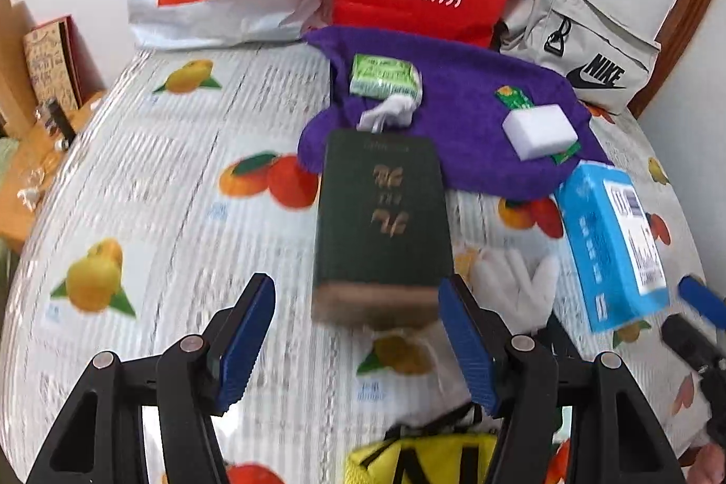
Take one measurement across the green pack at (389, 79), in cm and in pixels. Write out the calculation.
Real size ~ 7.4 cm
Edge pixels: (350, 71), (422, 86)
Size in the image = sqrt((422 - 350)**2 + (86 - 71)**2) = 74 px
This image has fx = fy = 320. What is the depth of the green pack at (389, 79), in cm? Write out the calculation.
Distance from the camera = focal length * real size / size in the image = 320 * 7.4 / 74 = 32.0 cm
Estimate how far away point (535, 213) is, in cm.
28.2
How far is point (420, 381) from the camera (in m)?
0.187
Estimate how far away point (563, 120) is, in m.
0.307
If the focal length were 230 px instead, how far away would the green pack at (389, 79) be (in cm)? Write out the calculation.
Distance from the camera = focal length * real size / size in the image = 230 * 7.4 / 74 = 23.0 cm
